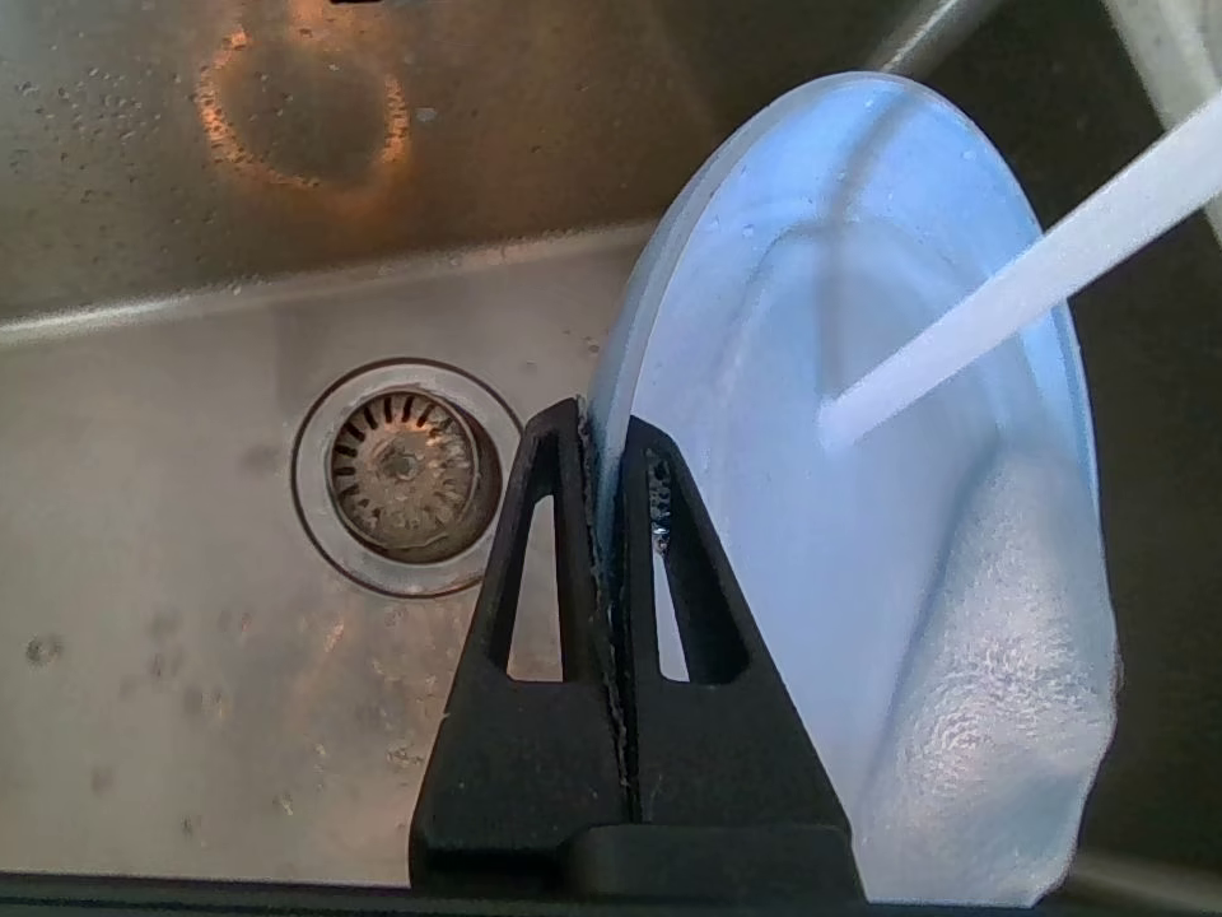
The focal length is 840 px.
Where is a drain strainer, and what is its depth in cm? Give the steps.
Position in the image: (407, 437)
Edges: (369, 586), (427, 363)
Apparent span = sqrt((427 - 369)**2 + (586 - 363)**2) = 230 px
Physical span ~ 11.4 cm
Depth = focal length * physical span / apparent span = 840 * 11.4 / 230 = 41.6 cm
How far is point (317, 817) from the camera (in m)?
0.35
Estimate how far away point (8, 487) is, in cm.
35.5
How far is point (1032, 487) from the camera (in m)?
0.22
